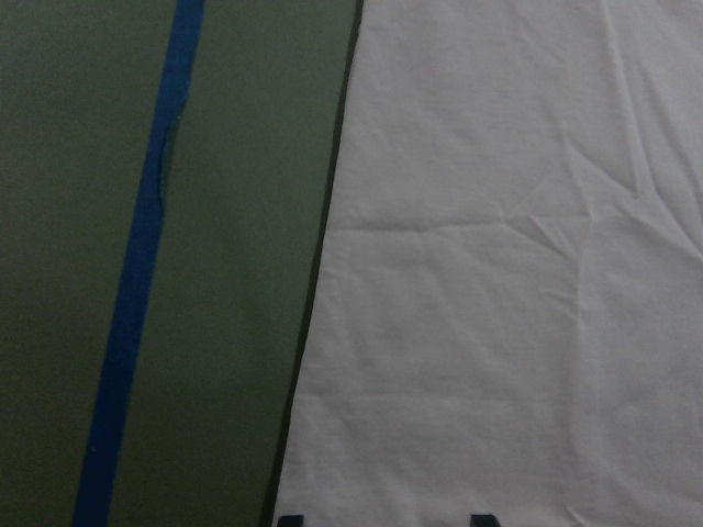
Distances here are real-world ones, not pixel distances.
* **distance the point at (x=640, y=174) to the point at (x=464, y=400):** 125 mm
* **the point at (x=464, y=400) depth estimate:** 190 mm
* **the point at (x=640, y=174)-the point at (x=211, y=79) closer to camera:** the point at (x=211, y=79)
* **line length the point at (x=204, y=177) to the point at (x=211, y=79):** 38 mm
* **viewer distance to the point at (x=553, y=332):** 200 mm
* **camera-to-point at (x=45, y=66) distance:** 179 mm
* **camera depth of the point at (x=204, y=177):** 184 mm
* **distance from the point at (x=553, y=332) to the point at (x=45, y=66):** 211 mm
